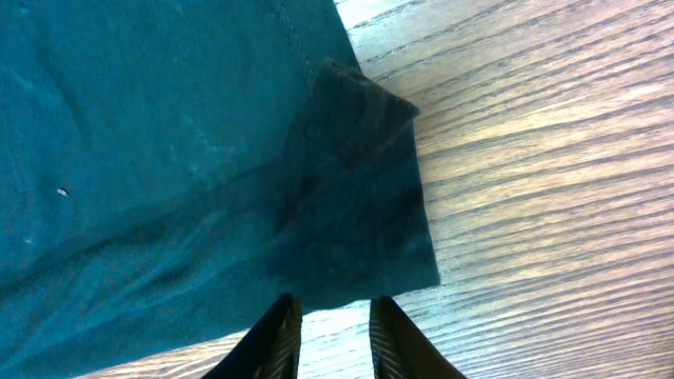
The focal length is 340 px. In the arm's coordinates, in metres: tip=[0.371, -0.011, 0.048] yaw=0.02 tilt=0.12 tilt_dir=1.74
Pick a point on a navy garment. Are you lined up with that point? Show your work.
Navy garment: at (212, 184)
Where the gripper would land: (336, 231)
Error right in the image ≈ -0.053 m
Error up in the image ≈ 0.019 m
Image right, in the arm's axes = (cos(yaw), sin(yaw)) = (cos(0.02), sin(0.02)) = (1.000, 0.020)
Image up, in the arm's axes = (-sin(yaw), cos(yaw)) = (-0.020, 1.000)
Move = error right × image right + error up × image up = -0.053 × (1.000, 0.020) + 0.019 × (-0.020, 1.000) = (-0.053, 0.018) m
Target = tip + move = (0.371, -0.011) + (-0.053, 0.018) = (0.318, 0.007) m
Length of the move = √((-0.053)² + 0.018²) = 0.056 m
Lined up (within 0.02 m)? 0.056 ≥ 0.02, so no
